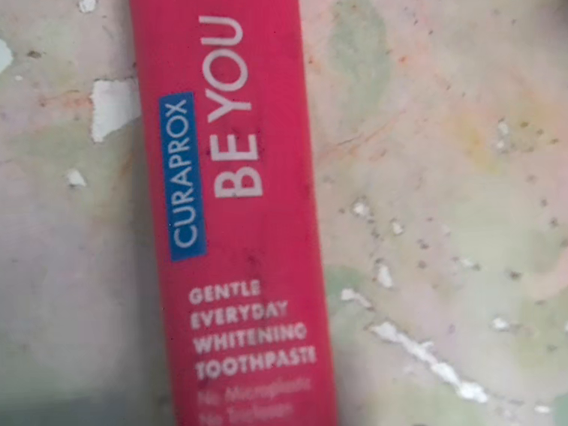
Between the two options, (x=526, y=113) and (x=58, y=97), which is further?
(x=526, y=113)

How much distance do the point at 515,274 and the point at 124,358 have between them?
94 mm

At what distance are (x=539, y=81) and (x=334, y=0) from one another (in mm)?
62

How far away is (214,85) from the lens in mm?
104

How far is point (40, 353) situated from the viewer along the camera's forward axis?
0.105 meters

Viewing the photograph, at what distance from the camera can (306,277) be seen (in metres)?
0.102

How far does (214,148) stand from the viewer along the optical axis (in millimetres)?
101

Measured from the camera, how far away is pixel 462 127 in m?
0.132

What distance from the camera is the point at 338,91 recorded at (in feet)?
0.413

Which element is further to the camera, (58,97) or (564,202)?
(564,202)

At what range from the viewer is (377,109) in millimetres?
127

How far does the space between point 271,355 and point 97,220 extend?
4.6 centimetres

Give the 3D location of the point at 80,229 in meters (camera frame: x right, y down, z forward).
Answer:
(-0.044, 0.003, 0.109)

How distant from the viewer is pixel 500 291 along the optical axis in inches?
5.07

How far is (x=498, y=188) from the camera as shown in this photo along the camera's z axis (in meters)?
0.132

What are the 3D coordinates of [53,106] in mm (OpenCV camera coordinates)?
(-52, -23, 110)

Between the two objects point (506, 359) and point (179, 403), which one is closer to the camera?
point (179, 403)

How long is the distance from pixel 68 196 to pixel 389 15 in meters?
0.091

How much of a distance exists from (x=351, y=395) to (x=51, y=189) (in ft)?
0.256

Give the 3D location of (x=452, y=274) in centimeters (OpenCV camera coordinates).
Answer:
(4.1, 1.3, 12.6)

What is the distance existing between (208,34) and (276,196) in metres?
0.036
